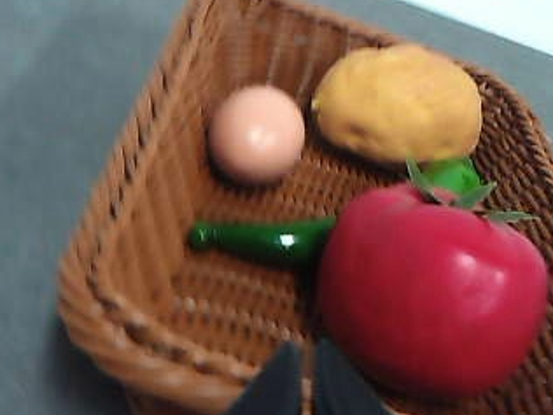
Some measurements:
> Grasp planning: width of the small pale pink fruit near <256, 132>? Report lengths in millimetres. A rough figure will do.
44 mm
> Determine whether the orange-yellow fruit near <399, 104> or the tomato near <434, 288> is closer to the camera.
the tomato
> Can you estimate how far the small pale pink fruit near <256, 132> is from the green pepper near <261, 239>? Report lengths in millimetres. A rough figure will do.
53 mm
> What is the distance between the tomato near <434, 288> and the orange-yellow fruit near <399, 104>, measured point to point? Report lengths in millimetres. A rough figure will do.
152 mm
